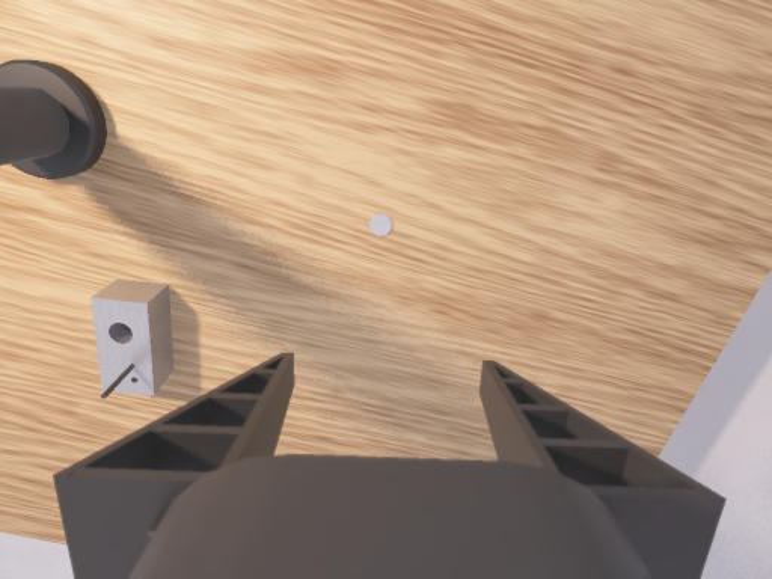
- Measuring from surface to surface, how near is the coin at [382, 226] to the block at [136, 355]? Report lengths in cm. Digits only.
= 20
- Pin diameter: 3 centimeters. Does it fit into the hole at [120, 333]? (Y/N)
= N
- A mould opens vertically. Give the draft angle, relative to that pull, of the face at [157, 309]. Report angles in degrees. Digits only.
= 0
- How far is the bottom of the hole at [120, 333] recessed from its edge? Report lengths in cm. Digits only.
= 2
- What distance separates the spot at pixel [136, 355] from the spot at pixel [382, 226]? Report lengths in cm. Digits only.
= 25
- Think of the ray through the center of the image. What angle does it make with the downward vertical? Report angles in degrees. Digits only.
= 22
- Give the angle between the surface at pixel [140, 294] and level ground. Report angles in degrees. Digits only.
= 89
